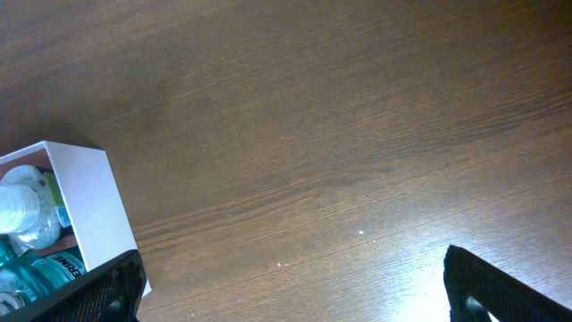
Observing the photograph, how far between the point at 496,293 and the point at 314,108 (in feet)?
1.032

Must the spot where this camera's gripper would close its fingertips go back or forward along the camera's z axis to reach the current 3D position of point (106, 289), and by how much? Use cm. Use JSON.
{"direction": "back", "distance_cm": 1.9}

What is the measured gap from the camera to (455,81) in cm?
36.5

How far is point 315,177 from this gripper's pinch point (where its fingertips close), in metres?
0.271

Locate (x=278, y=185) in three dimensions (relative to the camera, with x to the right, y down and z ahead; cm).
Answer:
(-0.6, 3.2, 36.3)

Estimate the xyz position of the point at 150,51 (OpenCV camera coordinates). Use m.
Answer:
(-0.177, -0.145, 0.385)

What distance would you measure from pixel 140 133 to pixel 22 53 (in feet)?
0.668

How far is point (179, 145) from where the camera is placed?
373mm

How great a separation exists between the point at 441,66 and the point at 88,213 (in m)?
0.449

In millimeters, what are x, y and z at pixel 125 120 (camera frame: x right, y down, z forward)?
(-207, -52, 378)

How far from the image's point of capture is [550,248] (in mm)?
344

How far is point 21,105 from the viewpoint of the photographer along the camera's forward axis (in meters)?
0.386

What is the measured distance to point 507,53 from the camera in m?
0.365

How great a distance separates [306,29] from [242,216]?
255mm

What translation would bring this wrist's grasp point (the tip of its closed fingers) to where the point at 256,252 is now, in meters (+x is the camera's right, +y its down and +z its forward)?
(-0.032, 0.079, 0.263)

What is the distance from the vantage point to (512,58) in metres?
0.364

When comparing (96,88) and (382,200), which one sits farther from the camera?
(96,88)

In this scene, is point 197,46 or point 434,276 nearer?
point 434,276

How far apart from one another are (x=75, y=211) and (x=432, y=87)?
42.9 cm

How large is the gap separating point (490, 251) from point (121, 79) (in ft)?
1.691

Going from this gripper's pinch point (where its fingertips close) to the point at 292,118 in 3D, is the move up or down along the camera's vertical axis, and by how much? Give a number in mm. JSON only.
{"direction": "up", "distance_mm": 87}

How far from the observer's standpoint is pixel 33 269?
26.1 cm

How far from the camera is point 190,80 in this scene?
37.9 cm

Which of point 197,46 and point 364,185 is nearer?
point 364,185

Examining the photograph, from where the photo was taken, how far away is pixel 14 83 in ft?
1.276
